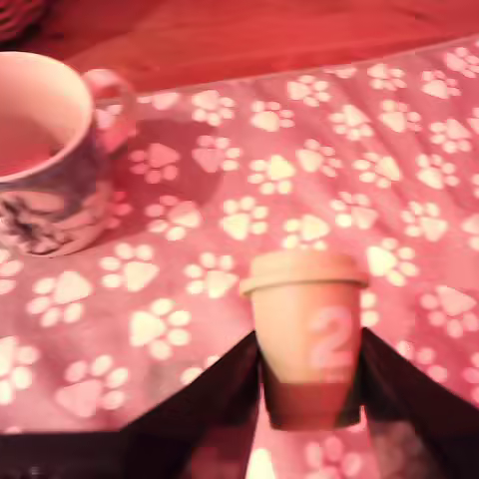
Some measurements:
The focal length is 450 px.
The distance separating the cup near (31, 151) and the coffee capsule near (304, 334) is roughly 245 mm.
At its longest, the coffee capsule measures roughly 42 mm.
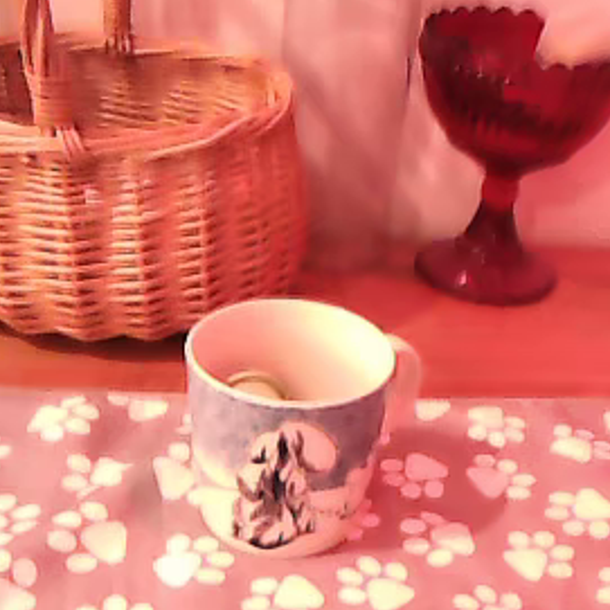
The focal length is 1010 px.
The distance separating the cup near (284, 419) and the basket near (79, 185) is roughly 177 mm.
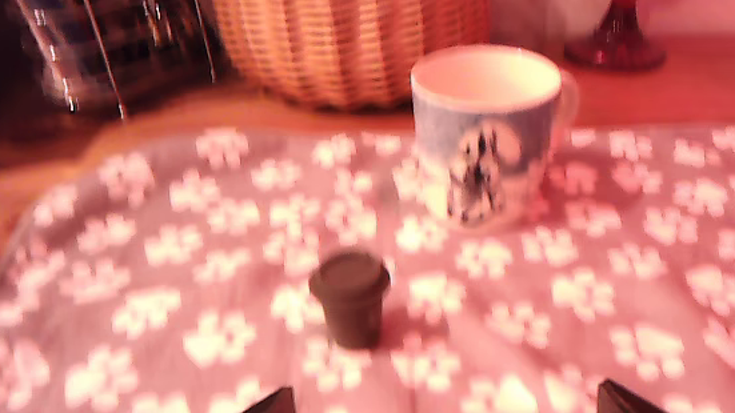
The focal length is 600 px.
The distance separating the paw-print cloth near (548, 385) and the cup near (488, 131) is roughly 133 mm.
